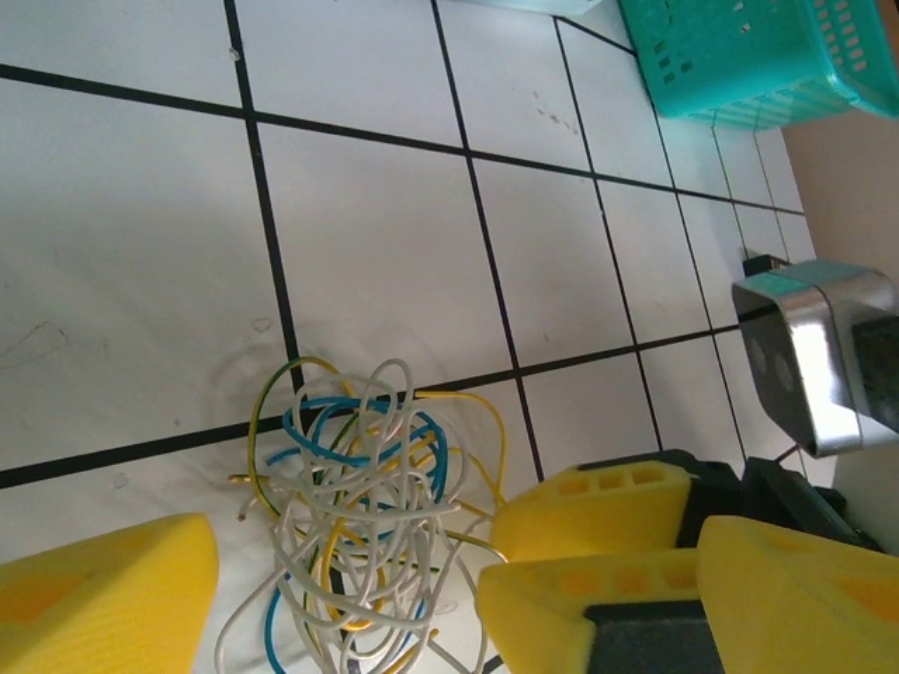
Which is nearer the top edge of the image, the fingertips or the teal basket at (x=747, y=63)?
The teal basket at (x=747, y=63)

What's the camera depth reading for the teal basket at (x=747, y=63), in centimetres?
31.9 centimeters

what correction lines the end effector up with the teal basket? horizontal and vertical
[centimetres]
Right by 17.2 centimeters and up by 7.4 centimeters

